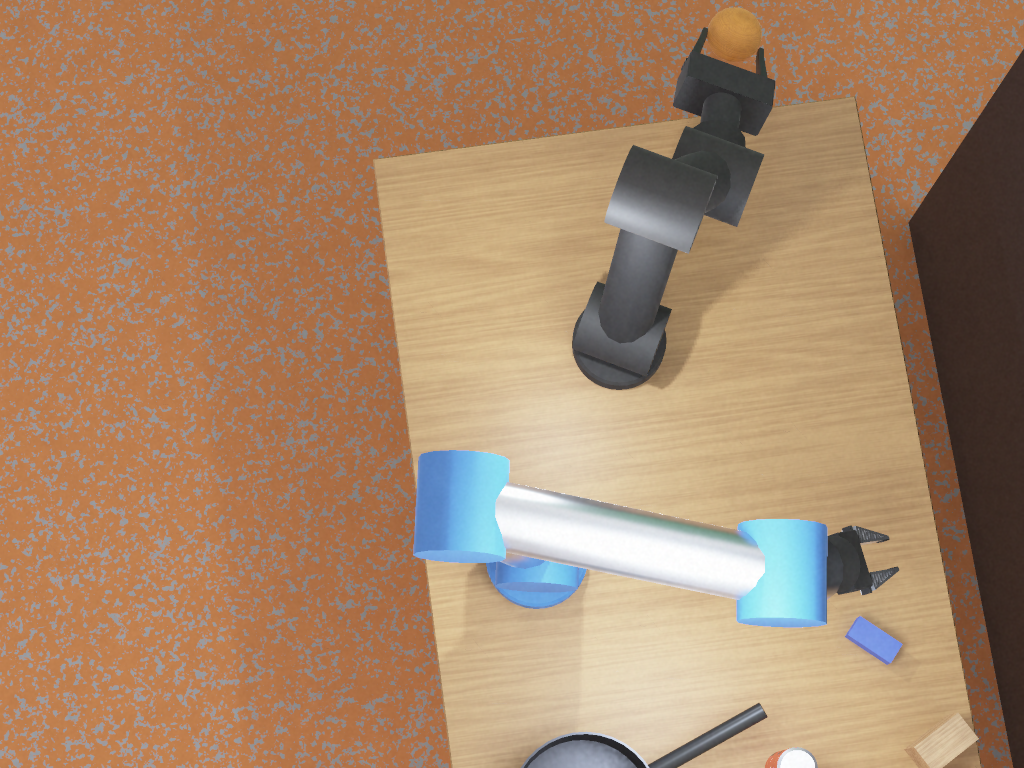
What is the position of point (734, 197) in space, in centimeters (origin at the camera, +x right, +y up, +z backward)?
(28.7, 24.1, -249.6)

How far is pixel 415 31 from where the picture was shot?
367.9 cm

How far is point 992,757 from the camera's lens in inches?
133.04

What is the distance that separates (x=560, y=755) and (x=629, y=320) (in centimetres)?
60.2

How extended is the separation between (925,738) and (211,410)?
1.501 metres

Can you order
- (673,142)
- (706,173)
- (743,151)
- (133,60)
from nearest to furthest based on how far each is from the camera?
(706,173), (743,151), (673,142), (133,60)

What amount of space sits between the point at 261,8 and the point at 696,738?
1804 mm

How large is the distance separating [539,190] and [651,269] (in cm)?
42.5

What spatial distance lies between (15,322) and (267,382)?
0.479 metres

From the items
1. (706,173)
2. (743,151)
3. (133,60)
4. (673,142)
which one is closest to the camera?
(706,173)

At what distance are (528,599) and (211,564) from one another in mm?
973

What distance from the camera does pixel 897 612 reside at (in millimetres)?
2688

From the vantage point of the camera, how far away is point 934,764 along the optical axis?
2575mm

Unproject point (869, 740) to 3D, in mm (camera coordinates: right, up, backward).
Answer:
(489, -488, -2649)

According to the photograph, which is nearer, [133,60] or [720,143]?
[720,143]

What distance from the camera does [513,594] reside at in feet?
8.718

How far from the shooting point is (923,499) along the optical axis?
2.723m

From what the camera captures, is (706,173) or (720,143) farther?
(720,143)

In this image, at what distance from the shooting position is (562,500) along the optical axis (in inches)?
90.15

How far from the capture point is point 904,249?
141.13 inches

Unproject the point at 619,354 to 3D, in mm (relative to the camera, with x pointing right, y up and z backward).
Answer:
(147, 40, -2646)

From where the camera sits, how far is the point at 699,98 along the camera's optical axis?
2640mm
